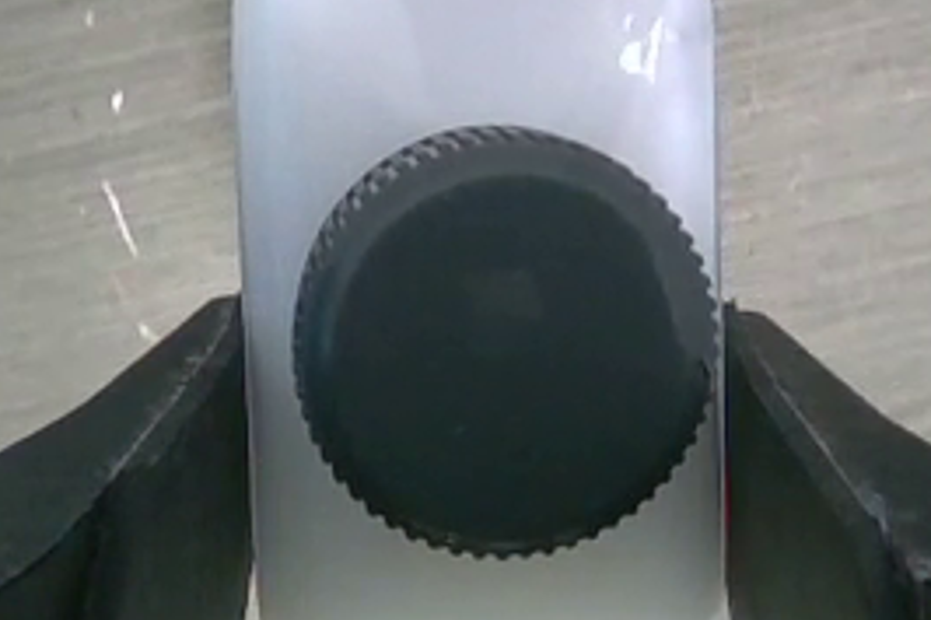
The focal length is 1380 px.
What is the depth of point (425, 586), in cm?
13.0
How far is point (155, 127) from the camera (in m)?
0.28
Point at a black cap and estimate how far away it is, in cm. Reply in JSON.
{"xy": [502, 299], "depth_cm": 11.3}
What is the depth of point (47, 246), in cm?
28.6
